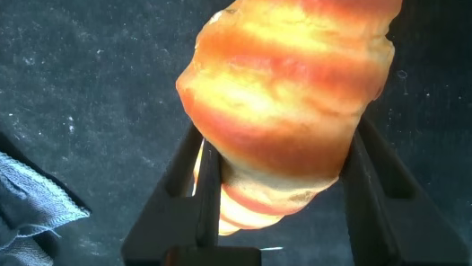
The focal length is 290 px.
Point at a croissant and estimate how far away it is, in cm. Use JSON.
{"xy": [289, 89], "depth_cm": 9.3}
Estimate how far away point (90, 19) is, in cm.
11.1
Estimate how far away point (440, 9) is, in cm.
10.4
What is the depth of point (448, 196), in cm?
16.2
